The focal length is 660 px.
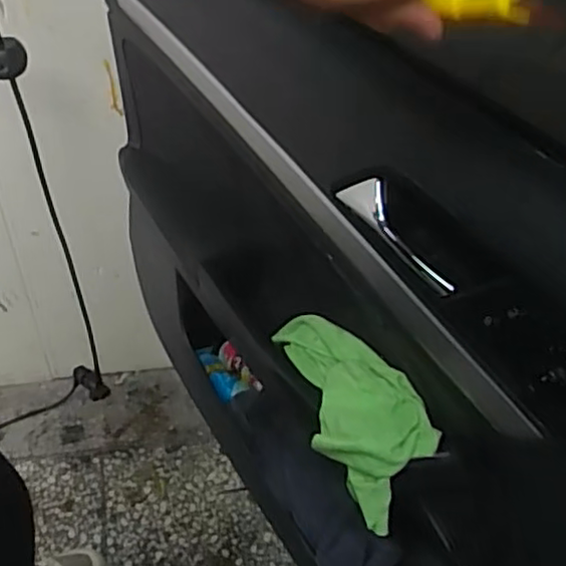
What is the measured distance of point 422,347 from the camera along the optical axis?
46.7 centimetres

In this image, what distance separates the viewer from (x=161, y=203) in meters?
0.789

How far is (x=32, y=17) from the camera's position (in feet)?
3.077

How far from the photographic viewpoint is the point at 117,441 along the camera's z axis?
133.7cm

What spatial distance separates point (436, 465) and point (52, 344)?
40.26 inches

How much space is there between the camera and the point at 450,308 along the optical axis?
0.434 meters

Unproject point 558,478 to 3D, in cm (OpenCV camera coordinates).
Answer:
(16.1, 11.6, 42.3)

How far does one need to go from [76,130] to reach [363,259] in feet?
2.386

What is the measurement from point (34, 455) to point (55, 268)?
0.391 metres

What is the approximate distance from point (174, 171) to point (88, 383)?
0.695 metres

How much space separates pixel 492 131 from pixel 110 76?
751 mm

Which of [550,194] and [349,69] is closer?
[550,194]

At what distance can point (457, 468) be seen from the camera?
1.656 ft

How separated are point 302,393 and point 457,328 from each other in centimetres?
16.9

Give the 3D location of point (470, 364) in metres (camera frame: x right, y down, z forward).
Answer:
(0.113, 0.050, 0.430)

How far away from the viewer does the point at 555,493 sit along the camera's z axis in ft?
1.442

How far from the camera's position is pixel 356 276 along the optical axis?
51.2 centimetres

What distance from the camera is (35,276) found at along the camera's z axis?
1250 millimetres

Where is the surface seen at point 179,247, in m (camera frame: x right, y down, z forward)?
(-0.118, -0.041, 0.726)
